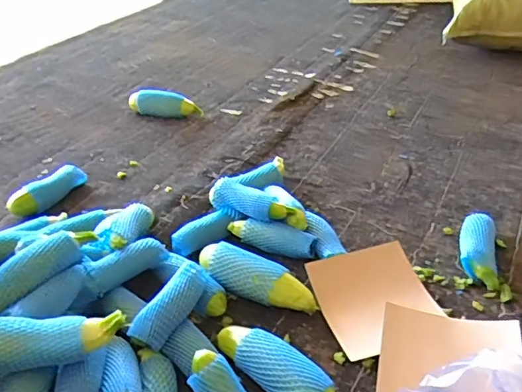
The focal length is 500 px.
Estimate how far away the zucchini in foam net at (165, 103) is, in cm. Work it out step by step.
Endpoints: (128, 101), (202, 109)
True size ≈ 26.5 cm
Size in the image = √((202 - 128)² + (109 - 101)²) = 74 px
Distance from the camera = focal length × true size / size in the image = 500 × 26.5 / 74 = 179.1 cm
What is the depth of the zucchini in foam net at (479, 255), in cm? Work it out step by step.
Endpoints: (483, 213), (488, 289)
True size ≈ 16.5 cm
Size in the image = √((488 - 483)² + (289 - 213)²) = 76 px
Distance from the camera = focal length × true size / size in the image = 500 × 16.5 / 76 = 108.6 cm
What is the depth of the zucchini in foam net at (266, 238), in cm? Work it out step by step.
Endpoints: (227, 227), (314, 246)
True size ≈ 20.5 cm
Size in the image = √((314 - 227)² + (246 - 227)²) = 89 px
Distance from the camera = focal length × true size / size in the image = 500 × 20.5 / 89 = 115.2 cm
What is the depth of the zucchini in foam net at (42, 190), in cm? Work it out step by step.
Endpoints: (9, 211), (84, 171)
True size ≈ 23.4 cm
Size in the image = √((84 - 9)² + (211 - 171)²) = 85 px
Distance from the camera = focal length × true size / size in the image = 500 × 23.4 / 85 = 137.6 cm
